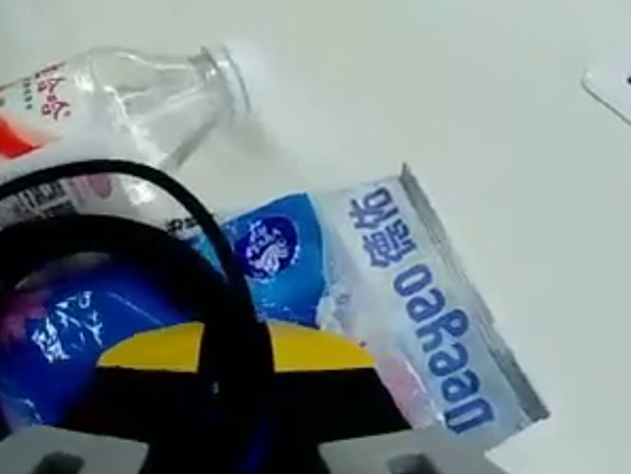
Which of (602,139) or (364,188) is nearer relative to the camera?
(364,188)

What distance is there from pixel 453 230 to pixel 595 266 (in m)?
0.07

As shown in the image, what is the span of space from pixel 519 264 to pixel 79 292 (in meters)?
0.16

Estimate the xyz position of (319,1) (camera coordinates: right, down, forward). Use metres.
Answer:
(0.006, -0.138, 0.240)

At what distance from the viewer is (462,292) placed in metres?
0.14

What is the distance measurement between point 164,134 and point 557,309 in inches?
6.38

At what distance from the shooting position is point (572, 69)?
22.3cm

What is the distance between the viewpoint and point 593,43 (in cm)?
23.8

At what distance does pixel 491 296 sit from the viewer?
6.33 inches

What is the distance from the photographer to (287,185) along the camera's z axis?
0.18m

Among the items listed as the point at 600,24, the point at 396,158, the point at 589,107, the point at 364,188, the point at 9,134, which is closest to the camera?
the point at 9,134

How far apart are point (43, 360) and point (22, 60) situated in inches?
7.51

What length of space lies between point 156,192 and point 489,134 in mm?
149

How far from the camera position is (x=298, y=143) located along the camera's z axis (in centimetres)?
18.9

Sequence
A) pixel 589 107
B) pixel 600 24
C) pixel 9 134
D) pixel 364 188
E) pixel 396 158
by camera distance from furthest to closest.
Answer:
pixel 600 24 → pixel 589 107 → pixel 396 158 → pixel 364 188 → pixel 9 134

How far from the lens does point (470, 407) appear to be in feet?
0.41

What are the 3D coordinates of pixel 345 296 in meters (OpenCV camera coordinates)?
(0.010, 0.019, 0.142)

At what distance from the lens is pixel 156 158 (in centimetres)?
14.4

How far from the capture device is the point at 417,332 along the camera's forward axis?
132 millimetres

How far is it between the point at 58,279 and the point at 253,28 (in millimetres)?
170

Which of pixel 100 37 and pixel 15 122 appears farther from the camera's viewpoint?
pixel 100 37

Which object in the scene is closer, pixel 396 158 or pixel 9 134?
pixel 9 134

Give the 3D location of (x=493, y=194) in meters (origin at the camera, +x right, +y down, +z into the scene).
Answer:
(0.077, -0.014, 0.182)
